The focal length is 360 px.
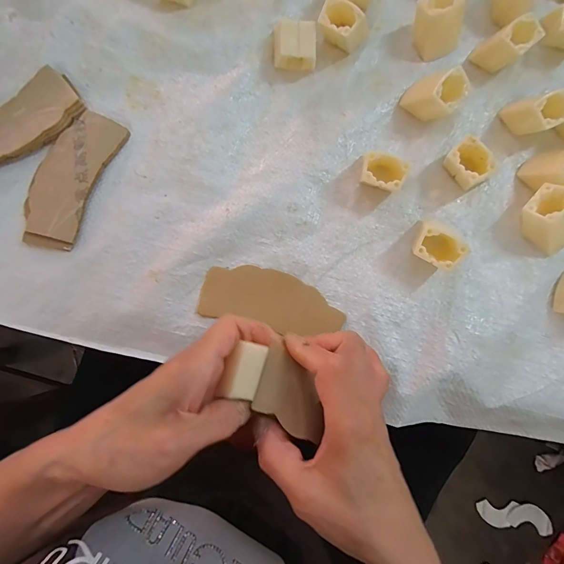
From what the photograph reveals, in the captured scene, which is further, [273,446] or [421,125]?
[421,125]

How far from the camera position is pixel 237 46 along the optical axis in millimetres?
322

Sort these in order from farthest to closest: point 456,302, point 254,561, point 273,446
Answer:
point 456,302 > point 254,561 > point 273,446

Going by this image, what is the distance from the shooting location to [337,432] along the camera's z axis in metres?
0.188

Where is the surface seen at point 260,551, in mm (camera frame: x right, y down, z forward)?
(-15, 186, 250)

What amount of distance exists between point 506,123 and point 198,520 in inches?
15.81

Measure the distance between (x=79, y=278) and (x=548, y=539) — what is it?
1213 millimetres

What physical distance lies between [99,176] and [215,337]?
0.638 ft

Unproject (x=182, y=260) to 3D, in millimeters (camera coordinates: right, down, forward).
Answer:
(-80, -17, 289)

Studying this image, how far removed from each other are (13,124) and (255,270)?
0.787 feet

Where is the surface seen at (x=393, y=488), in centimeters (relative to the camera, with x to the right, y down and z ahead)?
(5.8, 10.8, 18.9)

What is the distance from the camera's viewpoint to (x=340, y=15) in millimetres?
306

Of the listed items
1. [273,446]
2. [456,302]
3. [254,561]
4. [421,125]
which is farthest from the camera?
[421,125]

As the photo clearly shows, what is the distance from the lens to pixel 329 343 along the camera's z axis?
0.225 metres

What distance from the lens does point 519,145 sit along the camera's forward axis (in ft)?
1.041

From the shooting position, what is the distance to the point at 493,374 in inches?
11.06

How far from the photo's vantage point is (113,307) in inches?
11.25

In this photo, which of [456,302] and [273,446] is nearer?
[273,446]

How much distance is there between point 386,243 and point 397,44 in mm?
193

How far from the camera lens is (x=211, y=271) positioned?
0.292 m

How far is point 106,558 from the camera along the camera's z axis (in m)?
0.203

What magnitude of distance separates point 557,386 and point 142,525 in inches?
12.24

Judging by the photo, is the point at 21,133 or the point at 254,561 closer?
the point at 254,561
